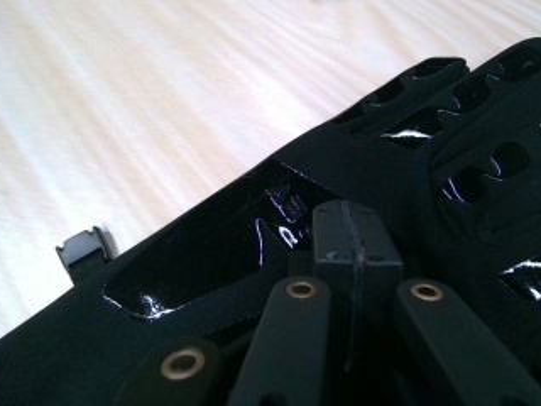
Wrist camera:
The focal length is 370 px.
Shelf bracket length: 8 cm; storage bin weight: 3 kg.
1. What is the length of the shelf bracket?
The shelf bracket is 8 cm long.
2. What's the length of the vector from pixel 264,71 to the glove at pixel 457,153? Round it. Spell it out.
eight centimetres
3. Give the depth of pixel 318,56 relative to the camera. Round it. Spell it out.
fifteen centimetres
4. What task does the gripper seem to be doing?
It seems to be reaching for or handling a black glove lying on a pale surface.
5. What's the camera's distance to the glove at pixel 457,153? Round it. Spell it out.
eleven centimetres
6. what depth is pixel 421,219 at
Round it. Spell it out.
ten centimetres
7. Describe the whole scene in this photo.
A black glove with shiny patches lies on a pale surface with a wood-grain look. The dark jaws of a gripper, with brass-coloured round fittings, reach in from the bottom edge. A small black tab or clip sticks out at the left.
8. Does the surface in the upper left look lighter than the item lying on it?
Yes, the surface is pale while the item on it is black.
